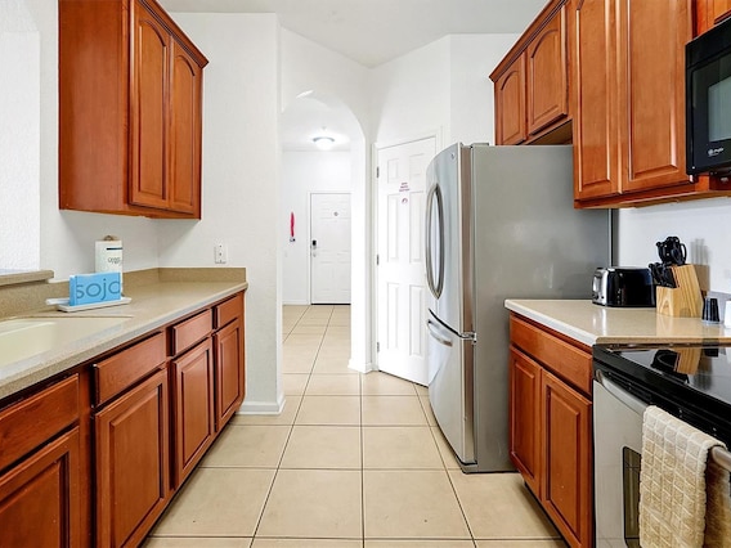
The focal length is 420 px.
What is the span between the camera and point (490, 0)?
111 inches

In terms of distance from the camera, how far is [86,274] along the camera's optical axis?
77.6 inches

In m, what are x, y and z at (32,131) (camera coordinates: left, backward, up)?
(1.40, -1.75, 0.60)

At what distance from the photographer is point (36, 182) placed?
69.5 inches

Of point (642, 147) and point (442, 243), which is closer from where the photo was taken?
point (642, 147)

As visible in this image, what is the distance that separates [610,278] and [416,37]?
2.46m

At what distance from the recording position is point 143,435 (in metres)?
1.50

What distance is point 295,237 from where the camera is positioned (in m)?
7.76

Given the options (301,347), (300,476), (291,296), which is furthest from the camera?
(291,296)

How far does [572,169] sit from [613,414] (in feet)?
4.64

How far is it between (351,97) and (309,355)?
100 inches

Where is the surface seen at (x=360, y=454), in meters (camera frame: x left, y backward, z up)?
(0.03, -2.34, -1.00)

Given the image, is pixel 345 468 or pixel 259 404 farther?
pixel 259 404

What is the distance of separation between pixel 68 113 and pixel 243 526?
198cm

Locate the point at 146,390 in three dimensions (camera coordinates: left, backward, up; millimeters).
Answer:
(800, -1521, -425)

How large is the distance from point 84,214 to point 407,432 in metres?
2.19

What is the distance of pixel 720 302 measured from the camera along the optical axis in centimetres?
159

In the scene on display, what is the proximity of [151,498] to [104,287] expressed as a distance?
907 millimetres

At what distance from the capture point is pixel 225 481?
6.79ft

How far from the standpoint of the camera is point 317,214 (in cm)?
779

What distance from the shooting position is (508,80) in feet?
9.37

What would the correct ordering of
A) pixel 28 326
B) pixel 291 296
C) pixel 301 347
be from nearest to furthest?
pixel 28 326, pixel 301 347, pixel 291 296

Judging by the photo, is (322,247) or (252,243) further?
(322,247)
